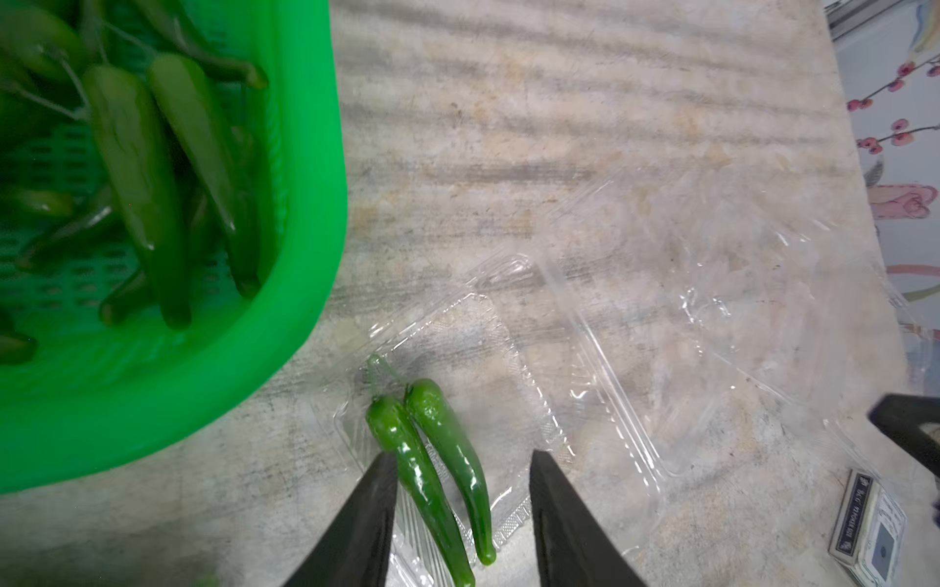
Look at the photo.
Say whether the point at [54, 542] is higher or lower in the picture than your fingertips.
lower
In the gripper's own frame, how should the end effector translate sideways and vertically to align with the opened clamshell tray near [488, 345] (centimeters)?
1.5 to the right, 4.4 down
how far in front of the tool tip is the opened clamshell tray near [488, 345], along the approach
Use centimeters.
11.7
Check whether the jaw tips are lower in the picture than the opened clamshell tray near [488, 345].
yes
